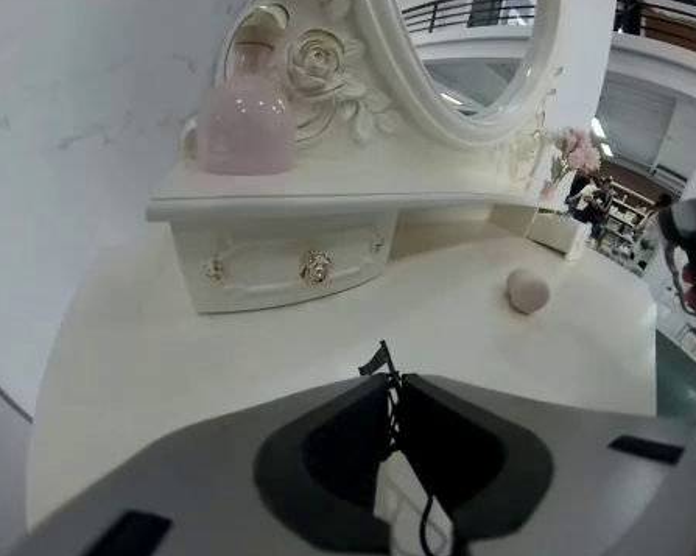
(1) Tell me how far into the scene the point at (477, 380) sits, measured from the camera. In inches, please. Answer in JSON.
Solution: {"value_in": 5.7}
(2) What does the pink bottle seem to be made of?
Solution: Glass
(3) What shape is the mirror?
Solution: The mirror is oval.
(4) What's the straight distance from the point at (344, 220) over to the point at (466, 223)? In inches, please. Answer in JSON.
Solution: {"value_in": 14.3}
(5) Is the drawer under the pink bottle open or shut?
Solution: It is shut
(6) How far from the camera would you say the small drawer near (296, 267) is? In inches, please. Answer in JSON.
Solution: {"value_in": 6.5}
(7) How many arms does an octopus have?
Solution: Eight arms
